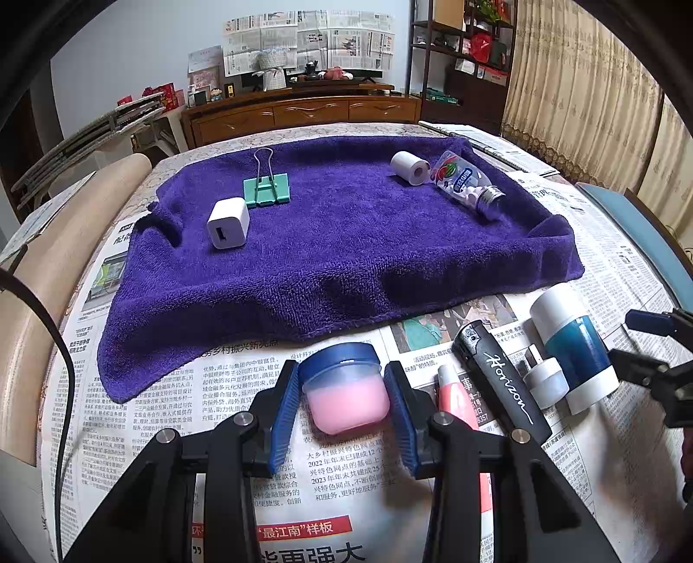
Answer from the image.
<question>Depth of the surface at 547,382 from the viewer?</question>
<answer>It's roughly 3.9 inches from the lens.</answer>
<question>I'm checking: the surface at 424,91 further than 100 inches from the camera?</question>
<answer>No.</answer>
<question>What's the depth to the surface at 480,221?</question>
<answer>Its depth is about 8.3 inches.</answer>
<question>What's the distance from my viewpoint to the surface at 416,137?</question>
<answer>About 10.6 inches from the camera.</answer>
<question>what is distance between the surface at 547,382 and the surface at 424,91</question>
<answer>I get 96.9 inches.</answer>
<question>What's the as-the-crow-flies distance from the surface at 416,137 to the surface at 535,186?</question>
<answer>Around 7.8 inches.</answer>
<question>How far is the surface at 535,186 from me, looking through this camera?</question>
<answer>11.3 inches.</answer>
